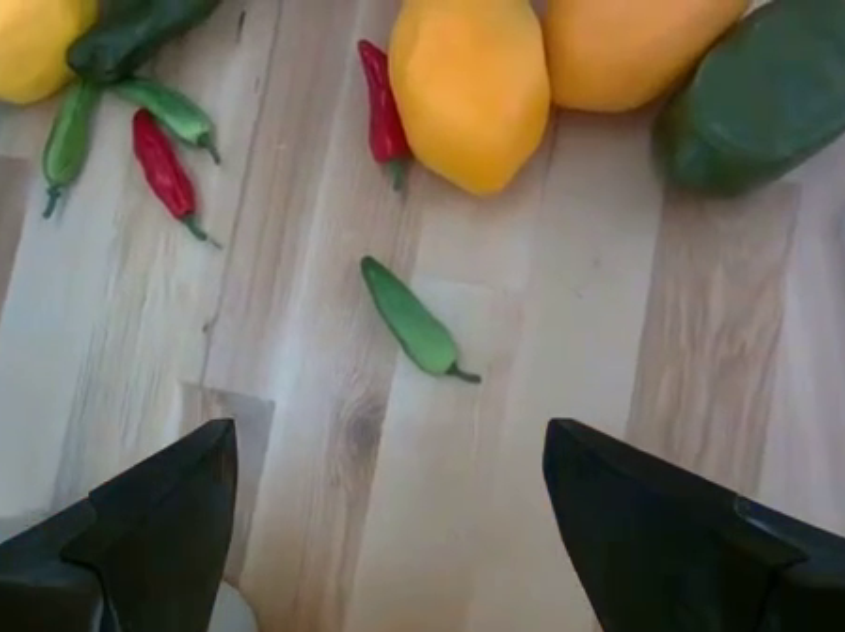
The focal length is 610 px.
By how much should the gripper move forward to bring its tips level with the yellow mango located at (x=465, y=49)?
123 millimeters
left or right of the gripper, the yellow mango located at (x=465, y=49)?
right
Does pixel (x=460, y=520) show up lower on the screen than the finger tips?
yes
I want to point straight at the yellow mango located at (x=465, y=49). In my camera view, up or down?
up
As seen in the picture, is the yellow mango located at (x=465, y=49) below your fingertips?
no
